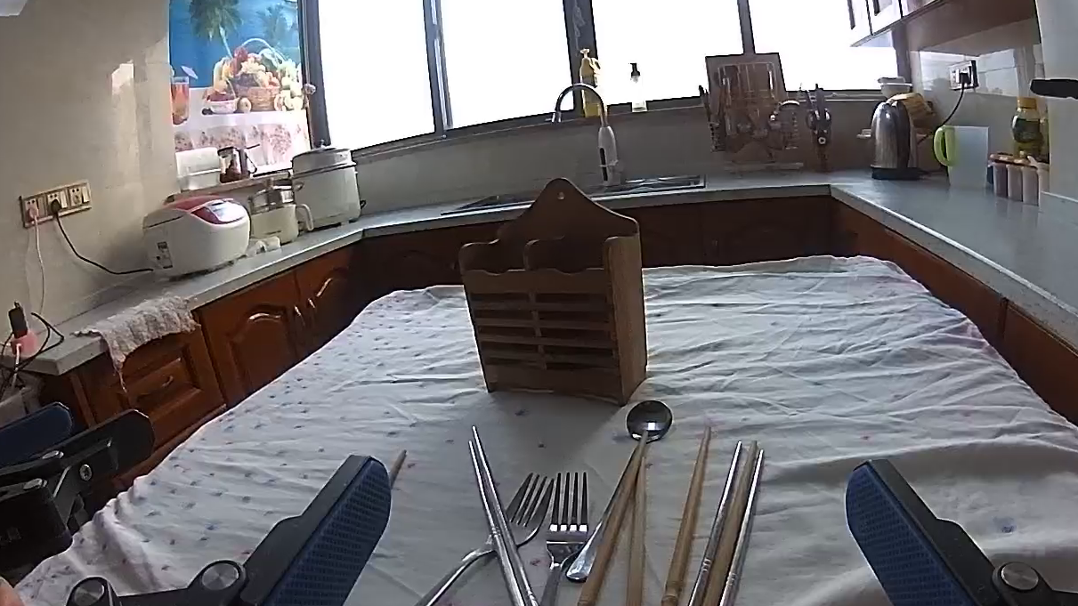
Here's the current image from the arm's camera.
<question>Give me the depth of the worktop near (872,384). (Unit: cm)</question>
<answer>roughly 42.0 cm</answer>
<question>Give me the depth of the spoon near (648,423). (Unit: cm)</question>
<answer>roughly 40.0 cm</answer>
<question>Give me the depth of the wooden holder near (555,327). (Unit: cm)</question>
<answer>roughly 45.7 cm</answer>
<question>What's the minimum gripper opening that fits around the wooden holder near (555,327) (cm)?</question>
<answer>roughly 15.8 cm</answer>
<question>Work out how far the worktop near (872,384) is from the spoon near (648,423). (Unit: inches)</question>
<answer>roughly 7.6 in</answer>
